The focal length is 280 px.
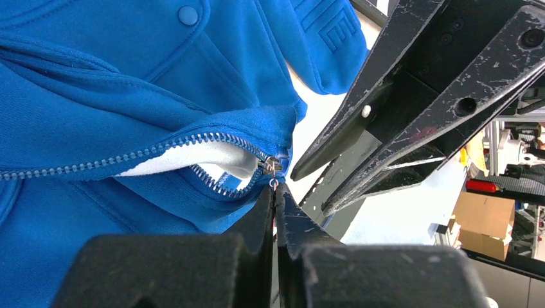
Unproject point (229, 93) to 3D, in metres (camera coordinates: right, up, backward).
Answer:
(-0.046, 0.058, -0.266)

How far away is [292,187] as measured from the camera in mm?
360

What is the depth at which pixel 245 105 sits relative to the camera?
0.902 ft

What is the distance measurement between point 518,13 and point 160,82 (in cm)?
22.6

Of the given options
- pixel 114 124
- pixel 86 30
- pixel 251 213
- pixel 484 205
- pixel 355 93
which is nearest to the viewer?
pixel 251 213

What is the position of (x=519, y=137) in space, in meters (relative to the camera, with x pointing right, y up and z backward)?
(1.103, 0.075, -1.248)

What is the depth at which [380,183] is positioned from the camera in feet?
0.528

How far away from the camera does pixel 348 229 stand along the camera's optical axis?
18.06 inches

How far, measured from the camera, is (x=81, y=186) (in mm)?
187

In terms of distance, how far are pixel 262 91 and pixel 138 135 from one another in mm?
152

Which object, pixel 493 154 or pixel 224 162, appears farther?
pixel 493 154

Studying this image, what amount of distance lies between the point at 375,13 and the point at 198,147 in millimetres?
412

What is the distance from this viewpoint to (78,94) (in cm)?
16.7

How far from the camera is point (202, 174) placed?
17.0 cm

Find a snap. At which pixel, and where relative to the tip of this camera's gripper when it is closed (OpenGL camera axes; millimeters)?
(187, 14), offset (-73, 134, -77)

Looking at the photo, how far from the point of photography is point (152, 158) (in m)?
0.141

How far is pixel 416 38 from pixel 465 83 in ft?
0.109
